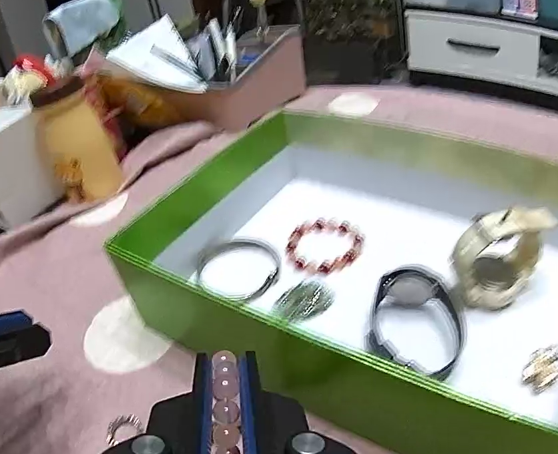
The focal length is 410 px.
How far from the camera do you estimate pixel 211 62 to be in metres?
0.508

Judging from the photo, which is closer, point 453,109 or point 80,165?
point 80,165

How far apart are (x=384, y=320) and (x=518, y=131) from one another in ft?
1.134

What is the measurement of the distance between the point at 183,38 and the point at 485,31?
4.730 ft

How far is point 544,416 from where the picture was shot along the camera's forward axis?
0.567 ft

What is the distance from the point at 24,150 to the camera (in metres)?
0.394

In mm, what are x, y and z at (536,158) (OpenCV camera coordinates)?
(183, -51, 247)

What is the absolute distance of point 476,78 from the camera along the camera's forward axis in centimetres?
159.3

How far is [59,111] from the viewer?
0.362 meters

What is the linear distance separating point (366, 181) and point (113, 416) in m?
0.266

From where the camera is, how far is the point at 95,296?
0.299 m

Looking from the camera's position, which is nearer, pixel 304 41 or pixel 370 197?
pixel 370 197

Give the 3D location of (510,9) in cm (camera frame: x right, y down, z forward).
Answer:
(102.1, -94.4, 138.7)

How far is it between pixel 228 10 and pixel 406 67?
5.080 ft

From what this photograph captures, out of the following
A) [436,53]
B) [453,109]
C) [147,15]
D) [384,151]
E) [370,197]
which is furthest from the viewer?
[147,15]

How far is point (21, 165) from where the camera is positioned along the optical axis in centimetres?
39.5

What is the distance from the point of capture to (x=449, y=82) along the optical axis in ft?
5.554

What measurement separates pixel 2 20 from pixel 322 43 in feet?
9.397

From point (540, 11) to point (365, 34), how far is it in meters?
0.897

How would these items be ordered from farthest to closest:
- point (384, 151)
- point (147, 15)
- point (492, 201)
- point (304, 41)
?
point (147, 15), point (304, 41), point (384, 151), point (492, 201)

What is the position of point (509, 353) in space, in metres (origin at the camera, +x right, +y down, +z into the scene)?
(0.141, 0.072, 0.212)

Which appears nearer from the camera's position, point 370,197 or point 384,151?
point 384,151

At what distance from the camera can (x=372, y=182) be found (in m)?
0.343
